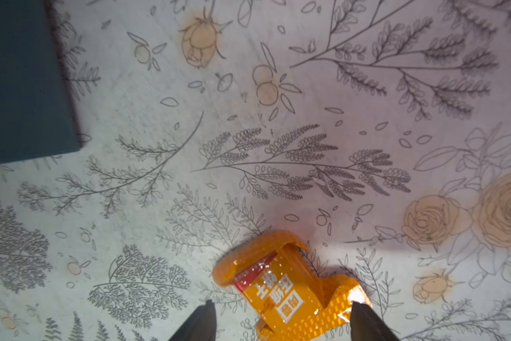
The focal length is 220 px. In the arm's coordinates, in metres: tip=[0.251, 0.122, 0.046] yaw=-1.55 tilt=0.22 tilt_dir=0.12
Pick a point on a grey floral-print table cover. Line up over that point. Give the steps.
Grey floral-print table cover: pixel (393, 129)
Where the gripper would land: (283, 283)
Error right in the picture ≈ 0.055 m
Error up in the picture ≈ 0.075 m
Picture right, in the arm's axes = (cos(yaw), sin(yaw)) = (cos(-1.55), sin(-1.55)) = (0.021, -1.000)
Picture up, in the arm's axes = (-sin(yaw), cos(yaw)) = (1.000, 0.021)
Move = error right × picture right + error up × picture up = 0.055 × (0.021, -1.000) + 0.075 × (1.000, 0.021) = (0.076, -0.053) m
Target = tip + move = (0.251, 0.122) + (0.076, -0.053) = (0.327, 0.069) m
Distance to move = √(0.076² + (-0.053)²) = 0.093 m
Lined up before the move (within 0.02 m)? 0.093 ≥ 0.02, so no
